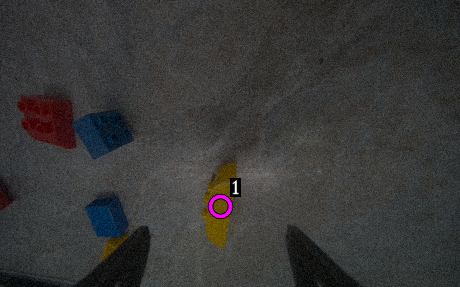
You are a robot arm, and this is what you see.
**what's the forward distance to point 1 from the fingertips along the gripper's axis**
3.4 cm.

